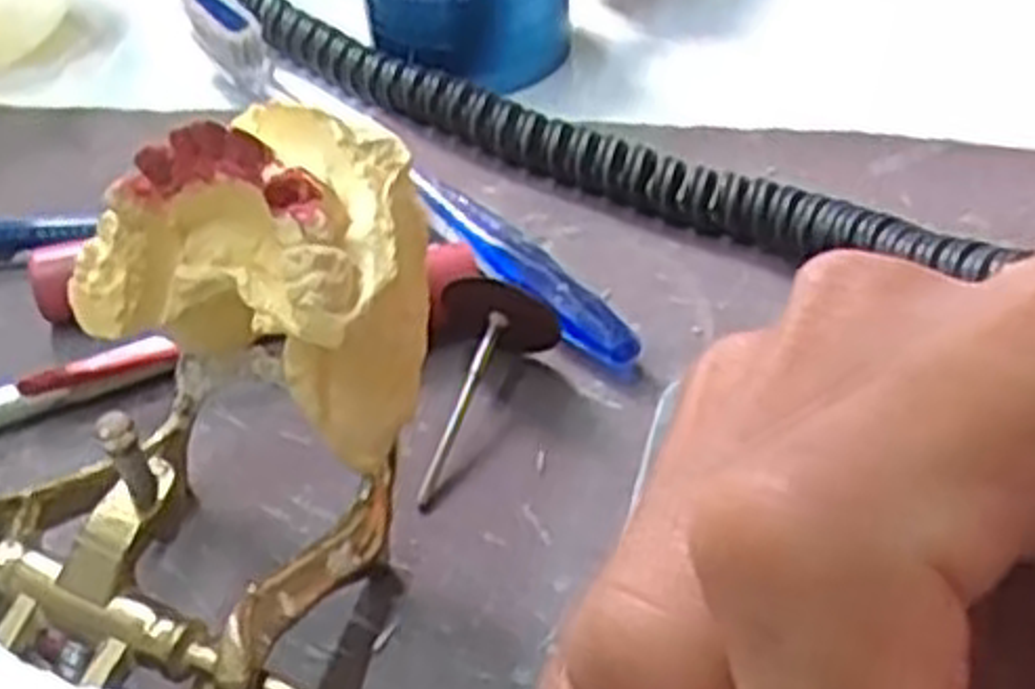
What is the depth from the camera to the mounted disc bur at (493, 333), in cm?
25.8
